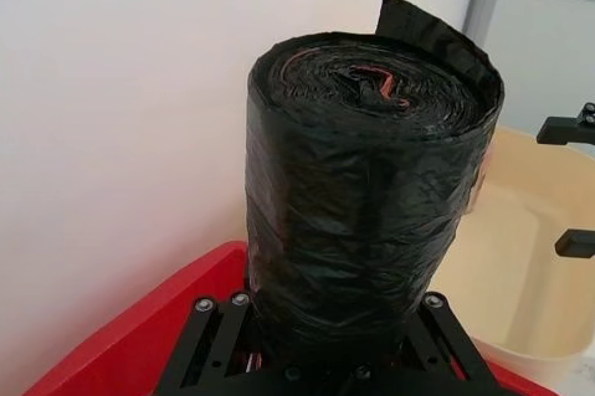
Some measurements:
For my lab report, what is the width of the garbage bag? Round it. Reply in plain English.
Answer:
The garbage bag is roughly 0.05 m across.
Check the length of the garbage bag. Round it. Reply in plain English.
Answer:
Along its longest axis, the garbage bag measures 0.09 m.
